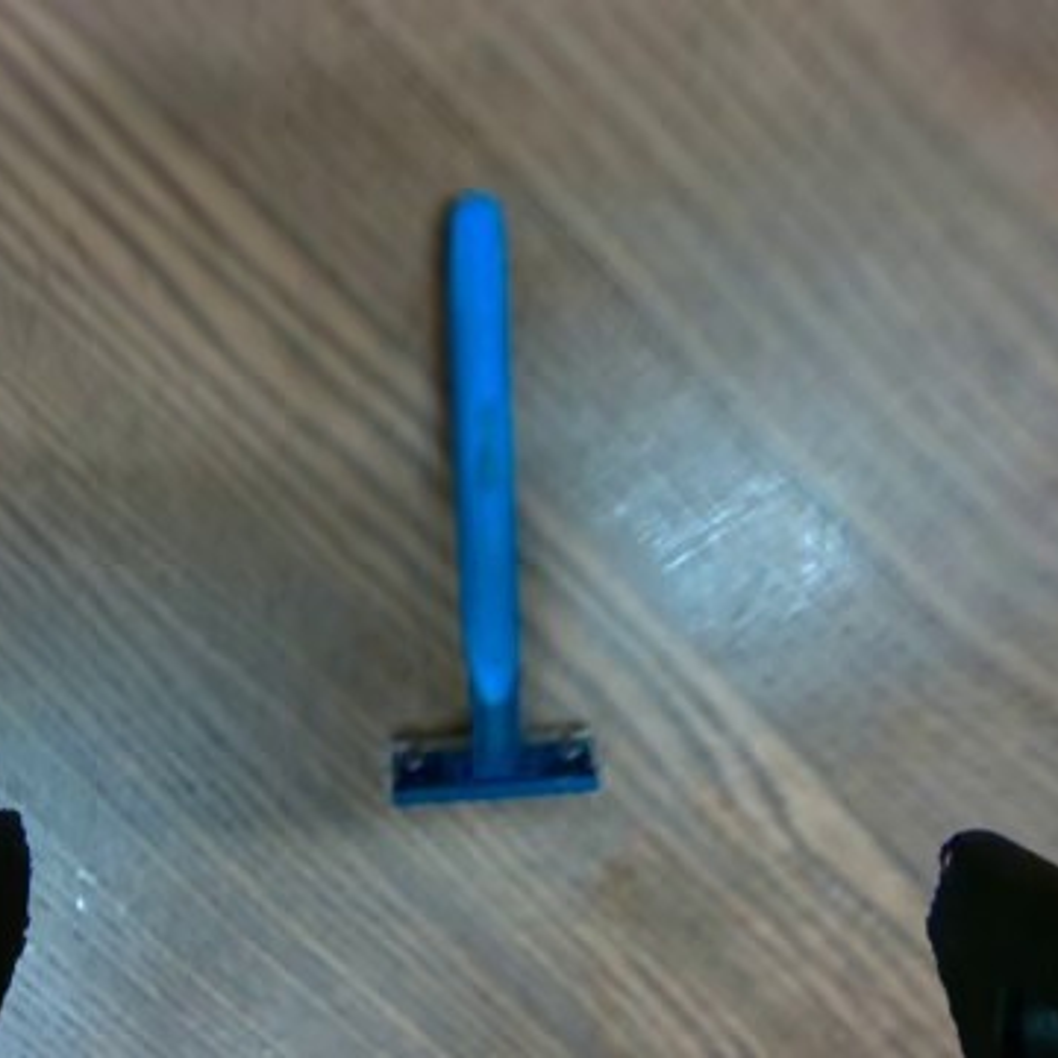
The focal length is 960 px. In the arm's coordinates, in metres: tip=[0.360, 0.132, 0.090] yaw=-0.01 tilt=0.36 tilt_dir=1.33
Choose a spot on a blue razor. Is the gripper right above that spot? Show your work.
Blue razor: pixel (504, 762)
Where the gripper would land: (429, 649)
Offset right in the image ≈ 0.014 m
Offset up in the image ≈ -0.019 m
Image right, in the arm's axes = (cos(yaw), sin(yaw)) = (cos(-0.01), sin(-0.01)) = (1.000, -0.010)
Image up, in the arm's axes = (-sin(yaw), cos(yaw)) = (0.010, 1.000)
Move = offset right × image right + offset up × image up = 0.014 × (1.000, -0.010) + (-0.019) × (0.010, 1.000) = (0.014, -0.019) m
Target = tip + move = (0.360, 0.132) + (0.014, -0.019) = (0.374, 0.113) m
Length of the move = √(0.014² + (-0.019)²) = 0.024 m
Lined up (within 0.02 m)? 0.024 ≥ 0.02, so no
